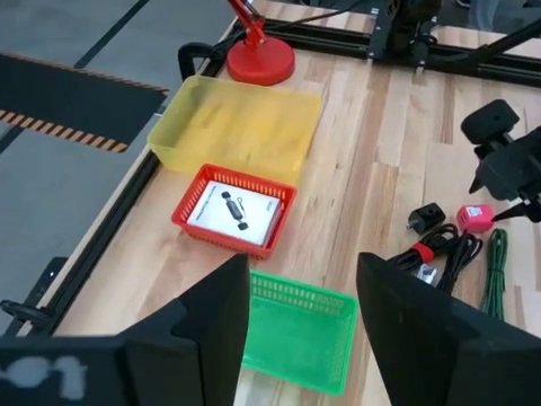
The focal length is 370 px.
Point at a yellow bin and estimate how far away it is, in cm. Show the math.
Position in the image: (238, 125)
Edges: (160, 119), (310, 141)
Span in pixels = √((310 − 160)² + (141 − 119)²) = 152 px
True span ≈ 26.4 cm
Depth = focal length × true span ÷ span in pixels = 370 × 26.4 ÷ 152 = 64.3 cm
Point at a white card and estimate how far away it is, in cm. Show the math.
Position in the image: (234, 212)
Edges: (199, 200), (272, 223)
Span in pixels = √((272 − 199)² + (223 − 200)²) = 77 px
True span ≈ 11.7 cm
Depth = focal length × true span ÷ span in pixels = 370 × 11.7 ÷ 77 = 56.2 cm
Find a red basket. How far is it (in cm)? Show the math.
Position in the image: (212, 173)
Edges: (185, 193), (282, 225)
Span in pixels = √((282 − 185)² + (225 − 193)²) = 102 px
True span ≈ 15.1 cm
Depth = focal length × true span ÷ span in pixels = 370 × 15.1 ÷ 102 = 54.8 cm
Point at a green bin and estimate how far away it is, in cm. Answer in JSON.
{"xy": [302, 315], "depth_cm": 48.4}
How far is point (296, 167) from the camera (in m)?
0.619
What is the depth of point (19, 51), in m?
2.284
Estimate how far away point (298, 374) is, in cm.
44.1
